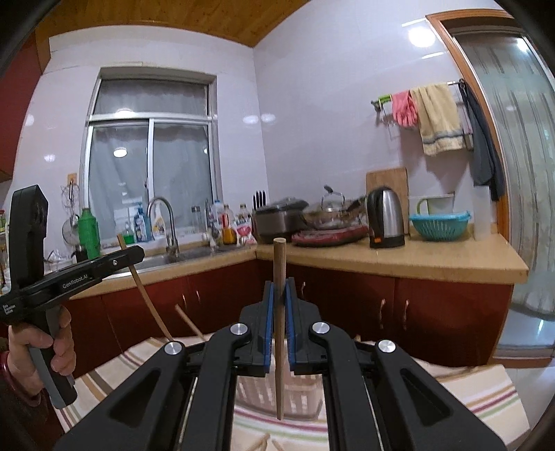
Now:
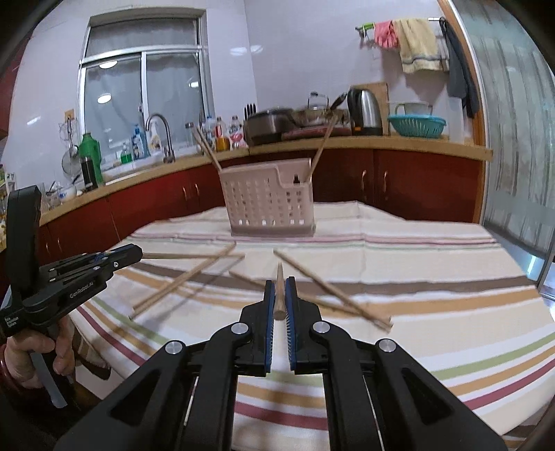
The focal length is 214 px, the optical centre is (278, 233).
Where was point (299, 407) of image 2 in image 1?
out of view
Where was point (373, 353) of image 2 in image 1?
on the gripper
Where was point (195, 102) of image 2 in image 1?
[203, 181]
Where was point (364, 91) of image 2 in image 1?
[385, 191]
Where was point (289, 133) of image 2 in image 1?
[300, 235]
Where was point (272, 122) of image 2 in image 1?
[282, 219]
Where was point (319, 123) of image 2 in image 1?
[333, 226]
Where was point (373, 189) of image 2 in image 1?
[392, 316]
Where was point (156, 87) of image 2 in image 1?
[163, 160]
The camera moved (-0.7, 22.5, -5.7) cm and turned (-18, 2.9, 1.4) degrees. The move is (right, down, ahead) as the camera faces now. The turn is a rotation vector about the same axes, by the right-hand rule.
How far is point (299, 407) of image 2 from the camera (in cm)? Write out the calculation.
In image 1: out of view, so can't triangulate
Depth by eye: about 13.0 cm
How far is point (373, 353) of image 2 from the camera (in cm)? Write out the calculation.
In image 1: it moves with the camera, so can't triangulate
Depth by eye: about 6.5 cm
